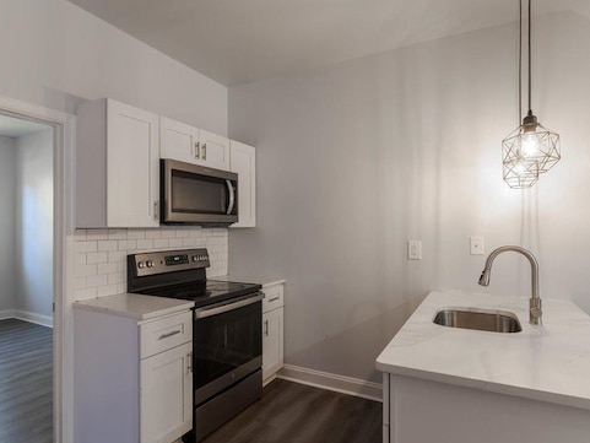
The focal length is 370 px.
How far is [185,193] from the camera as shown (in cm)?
258

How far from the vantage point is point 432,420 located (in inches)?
49.0

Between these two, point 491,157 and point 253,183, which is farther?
point 253,183

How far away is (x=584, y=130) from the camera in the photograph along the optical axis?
2299 mm

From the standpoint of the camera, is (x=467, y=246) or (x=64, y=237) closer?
(x=64, y=237)

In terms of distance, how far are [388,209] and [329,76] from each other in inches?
47.5

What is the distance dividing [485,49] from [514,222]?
46.4 inches

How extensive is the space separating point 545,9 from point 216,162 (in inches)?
94.2

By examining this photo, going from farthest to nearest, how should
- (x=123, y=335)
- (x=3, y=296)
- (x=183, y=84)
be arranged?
(x=3, y=296)
(x=183, y=84)
(x=123, y=335)

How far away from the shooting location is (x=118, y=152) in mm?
2136

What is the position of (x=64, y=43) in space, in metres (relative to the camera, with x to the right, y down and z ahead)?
(-1.38, -1.06, 2.19)

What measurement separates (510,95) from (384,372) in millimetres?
2096

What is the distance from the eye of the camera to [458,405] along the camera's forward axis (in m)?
1.21

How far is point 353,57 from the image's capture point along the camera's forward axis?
117 inches

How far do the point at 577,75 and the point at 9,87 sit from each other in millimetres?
3248

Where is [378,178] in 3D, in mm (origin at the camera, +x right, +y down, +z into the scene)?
(638, -328, 2883)

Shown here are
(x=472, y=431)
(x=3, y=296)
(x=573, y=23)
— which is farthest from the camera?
(x=3, y=296)

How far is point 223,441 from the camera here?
7.56 ft

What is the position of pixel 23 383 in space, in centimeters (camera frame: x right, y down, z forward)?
(-231, 138, 309)

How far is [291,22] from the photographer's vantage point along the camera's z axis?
2.48 meters

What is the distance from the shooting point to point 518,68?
8.05ft

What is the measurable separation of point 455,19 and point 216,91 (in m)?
2.03

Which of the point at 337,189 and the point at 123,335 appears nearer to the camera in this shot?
the point at 123,335
